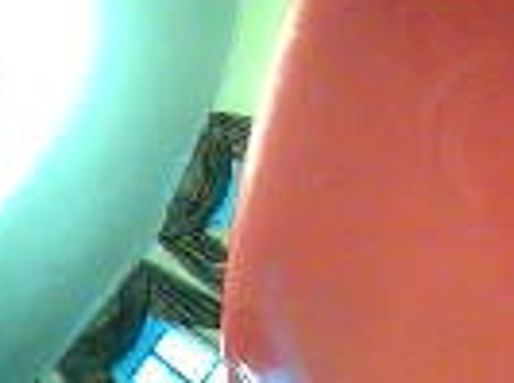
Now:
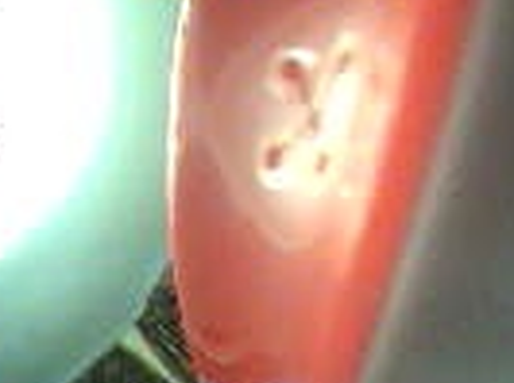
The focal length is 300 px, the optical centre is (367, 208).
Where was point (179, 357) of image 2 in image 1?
[207, 265]
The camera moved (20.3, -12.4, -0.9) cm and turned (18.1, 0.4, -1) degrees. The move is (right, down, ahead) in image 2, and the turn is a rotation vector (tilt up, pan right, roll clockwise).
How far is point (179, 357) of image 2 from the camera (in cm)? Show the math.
Match in image 1: (207, 265)
Lens distortion: too large to triangulate
Depth ≈ 231.8 cm
